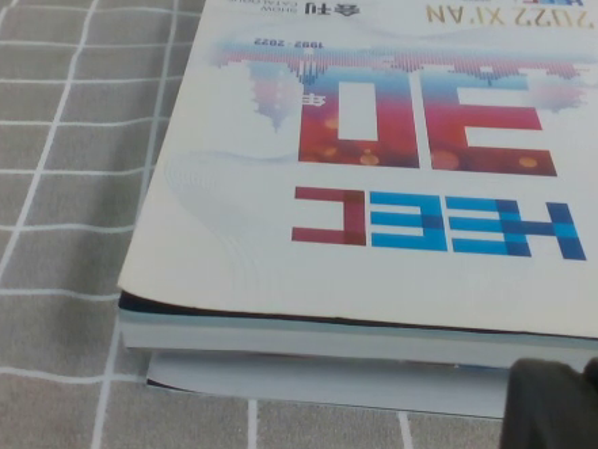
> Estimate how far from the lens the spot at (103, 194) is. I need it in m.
0.345 metres, roughly.
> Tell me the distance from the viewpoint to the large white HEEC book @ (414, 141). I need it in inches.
Roughly 12.5 inches.
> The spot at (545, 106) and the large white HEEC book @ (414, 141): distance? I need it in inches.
Around 2.4 inches.
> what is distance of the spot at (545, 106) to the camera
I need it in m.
I'd estimate 0.337 metres.
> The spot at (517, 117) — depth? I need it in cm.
Its depth is about 33.0 centimetres.
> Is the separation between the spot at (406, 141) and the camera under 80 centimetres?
yes
